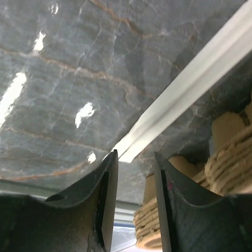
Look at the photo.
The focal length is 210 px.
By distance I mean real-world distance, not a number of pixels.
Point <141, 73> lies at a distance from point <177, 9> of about 4 cm.
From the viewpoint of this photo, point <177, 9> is 10 cm away.
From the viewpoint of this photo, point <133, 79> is 13 cm away.
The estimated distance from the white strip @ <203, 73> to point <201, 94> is 2 cm.
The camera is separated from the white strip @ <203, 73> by 13 cm.
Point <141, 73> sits 13 cm from the camera.
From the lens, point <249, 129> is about 12 cm away.
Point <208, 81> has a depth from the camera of 14 cm.
